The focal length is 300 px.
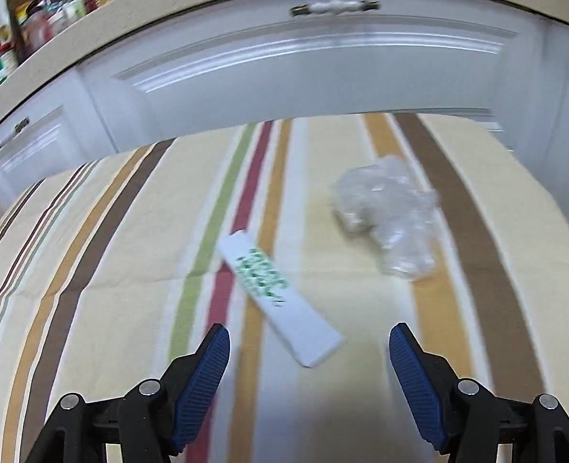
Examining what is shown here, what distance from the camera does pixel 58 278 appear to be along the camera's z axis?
0.673 feet

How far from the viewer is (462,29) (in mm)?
321

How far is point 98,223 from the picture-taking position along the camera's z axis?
24.7 cm

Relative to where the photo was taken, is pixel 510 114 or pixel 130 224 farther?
pixel 510 114

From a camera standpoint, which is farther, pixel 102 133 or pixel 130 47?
pixel 102 133

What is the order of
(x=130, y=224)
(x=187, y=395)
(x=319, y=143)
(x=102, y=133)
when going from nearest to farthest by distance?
1. (x=187, y=395)
2. (x=130, y=224)
3. (x=319, y=143)
4. (x=102, y=133)

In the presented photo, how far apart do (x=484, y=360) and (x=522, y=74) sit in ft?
1.829

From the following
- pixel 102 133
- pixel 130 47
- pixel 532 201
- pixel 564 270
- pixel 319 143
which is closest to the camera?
pixel 564 270

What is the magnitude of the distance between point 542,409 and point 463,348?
7.1 cm

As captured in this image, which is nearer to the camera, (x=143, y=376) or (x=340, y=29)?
(x=143, y=376)

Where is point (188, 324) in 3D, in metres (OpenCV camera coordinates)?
(-0.054, 0.050, 0.152)

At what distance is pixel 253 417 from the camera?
111mm

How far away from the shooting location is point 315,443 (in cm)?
9.8

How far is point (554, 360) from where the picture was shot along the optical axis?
90 mm

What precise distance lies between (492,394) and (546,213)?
181 mm

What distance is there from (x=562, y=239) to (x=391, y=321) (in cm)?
14.7

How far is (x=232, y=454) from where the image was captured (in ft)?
0.326

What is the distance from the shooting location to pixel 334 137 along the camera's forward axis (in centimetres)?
26.6

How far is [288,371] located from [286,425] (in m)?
0.026

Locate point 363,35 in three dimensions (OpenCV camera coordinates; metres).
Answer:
(0.104, -0.285, 0.348)

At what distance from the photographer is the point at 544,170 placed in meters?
0.424

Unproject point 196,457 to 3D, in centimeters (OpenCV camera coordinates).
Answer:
(-4.2, 9.9, 10.0)

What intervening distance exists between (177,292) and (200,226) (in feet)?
0.184
